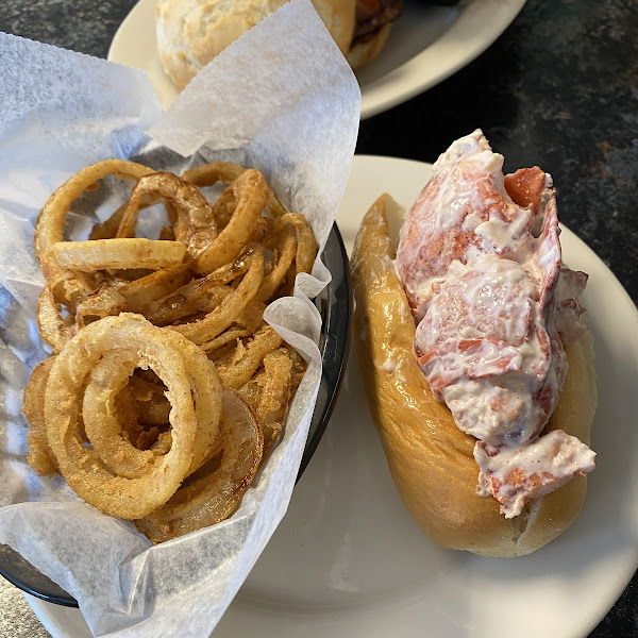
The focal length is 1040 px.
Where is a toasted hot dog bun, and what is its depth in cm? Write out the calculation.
Position in the image: (432, 424)
Edges: (352, 255), (527, 552)
Apparent size = √((527 - 352)² + (552 - 255)²) = 345 px
Real size ≈ 13.8 cm
Depth = focal length × real size / apparent size = 1040 × 13.8 / 345 = 41.6 cm
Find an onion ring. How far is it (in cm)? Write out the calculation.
Position in the image: (70, 407)
Edges: (117, 516), (128, 314)
Apparent size = √((128 - 117)² + (516 - 314)²) = 202 px
Real size ≈ 7.8 cm
Depth = focal length × real size / apparent size = 1040 × 7.8 / 202 = 40.2 cm
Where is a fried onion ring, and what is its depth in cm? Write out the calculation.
Position in the image: (216, 482)
Edges: (156, 542), (256, 420)
Apparent size = √((256 - 156)² + (542 - 420)²) = 158 px
Real size ≈ 6.1 cm
Depth = focal length × real size / apparent size = 1040 × 6.1 / 158 = 40.2 cm
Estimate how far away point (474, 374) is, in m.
0.387
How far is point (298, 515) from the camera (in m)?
0.444
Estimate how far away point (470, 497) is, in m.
0.400
